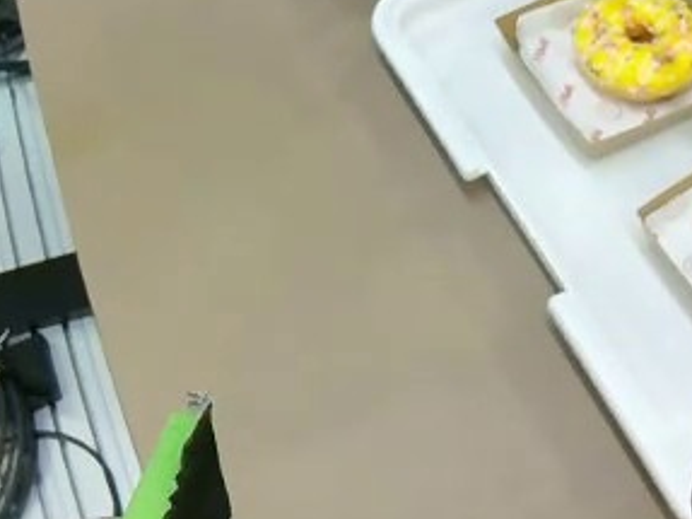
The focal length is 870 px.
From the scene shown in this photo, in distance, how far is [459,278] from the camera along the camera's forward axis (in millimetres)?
534

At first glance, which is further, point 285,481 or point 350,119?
point 350,119

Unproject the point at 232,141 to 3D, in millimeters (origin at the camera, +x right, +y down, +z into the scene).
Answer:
(-81, -83, 613)

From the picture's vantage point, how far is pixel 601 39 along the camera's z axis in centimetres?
56.5

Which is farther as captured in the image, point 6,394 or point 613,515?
point 6,394

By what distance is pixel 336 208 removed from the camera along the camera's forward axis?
573 millimetres

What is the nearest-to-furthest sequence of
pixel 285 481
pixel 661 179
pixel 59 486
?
pixel 285 481 → pixel 661 179 → pixel 59 486

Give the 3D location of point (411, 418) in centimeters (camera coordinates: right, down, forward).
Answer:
(3.6, 9.2, 49.6)

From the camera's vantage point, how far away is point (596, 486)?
46.0cm

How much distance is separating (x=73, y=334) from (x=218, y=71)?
0.26m

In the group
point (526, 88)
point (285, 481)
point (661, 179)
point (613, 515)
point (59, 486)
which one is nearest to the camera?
point (613, 515)

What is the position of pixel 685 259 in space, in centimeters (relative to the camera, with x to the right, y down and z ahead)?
(20.8, 0.2, 50.9)

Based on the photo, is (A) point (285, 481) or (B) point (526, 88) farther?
(B) point (526, 88)

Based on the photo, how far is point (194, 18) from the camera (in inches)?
26.90

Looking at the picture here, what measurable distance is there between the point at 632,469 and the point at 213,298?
0.28 m

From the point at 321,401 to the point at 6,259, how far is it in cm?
41.1

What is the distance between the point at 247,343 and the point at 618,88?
0.967ft

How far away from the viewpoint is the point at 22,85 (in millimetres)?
883

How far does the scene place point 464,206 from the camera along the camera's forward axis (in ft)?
1.83

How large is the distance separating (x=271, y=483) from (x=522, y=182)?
24.5 cm

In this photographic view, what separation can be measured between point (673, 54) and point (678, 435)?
0.26 m

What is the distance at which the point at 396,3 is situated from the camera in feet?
2.04

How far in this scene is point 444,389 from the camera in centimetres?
50.1
